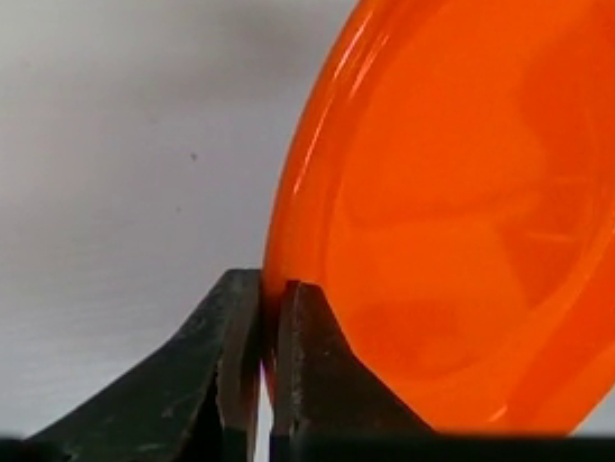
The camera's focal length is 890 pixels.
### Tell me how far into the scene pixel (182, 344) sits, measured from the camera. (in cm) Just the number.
10.9

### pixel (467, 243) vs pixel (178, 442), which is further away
pixel (467, 243)

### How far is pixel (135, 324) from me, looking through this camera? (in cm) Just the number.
35.3

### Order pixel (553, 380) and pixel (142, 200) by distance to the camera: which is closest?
pixel (553, 380)

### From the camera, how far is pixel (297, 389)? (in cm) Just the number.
9.4

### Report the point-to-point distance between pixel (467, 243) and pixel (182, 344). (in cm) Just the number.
10.2

